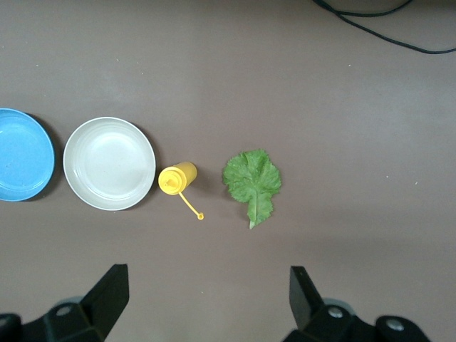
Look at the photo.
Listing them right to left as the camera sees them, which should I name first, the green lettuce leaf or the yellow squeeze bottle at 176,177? the green lettuce leaf
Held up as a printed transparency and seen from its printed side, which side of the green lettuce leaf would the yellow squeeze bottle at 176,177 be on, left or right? left
